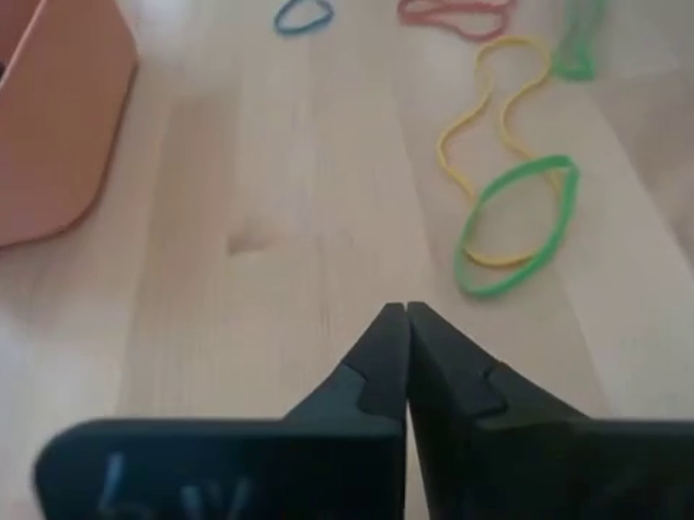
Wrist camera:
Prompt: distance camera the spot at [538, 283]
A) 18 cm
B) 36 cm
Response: A)

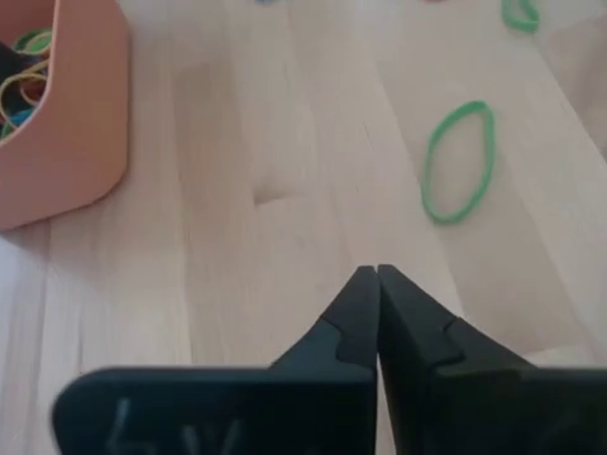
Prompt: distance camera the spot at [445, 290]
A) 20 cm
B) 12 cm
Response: A)

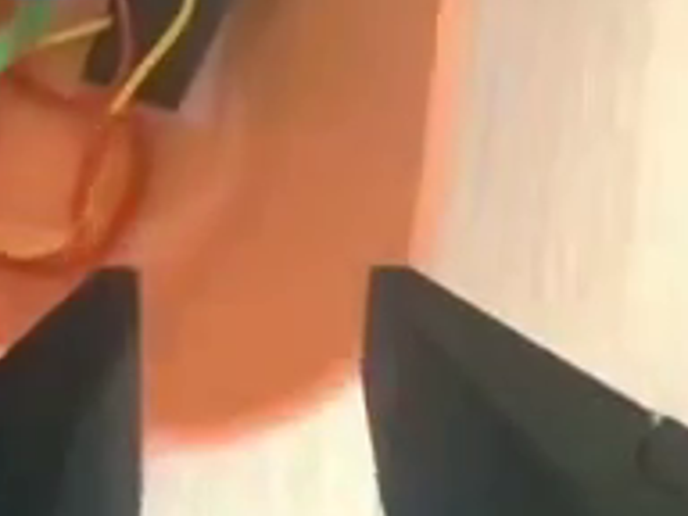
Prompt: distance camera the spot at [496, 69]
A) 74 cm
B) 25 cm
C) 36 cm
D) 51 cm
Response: B)

